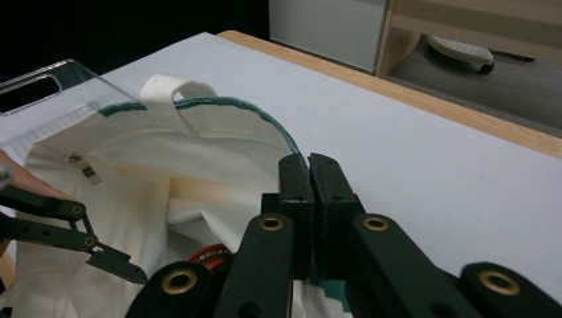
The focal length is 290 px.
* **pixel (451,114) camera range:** 18 inches
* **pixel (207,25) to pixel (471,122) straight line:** 49 inches
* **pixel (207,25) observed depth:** 53 inches
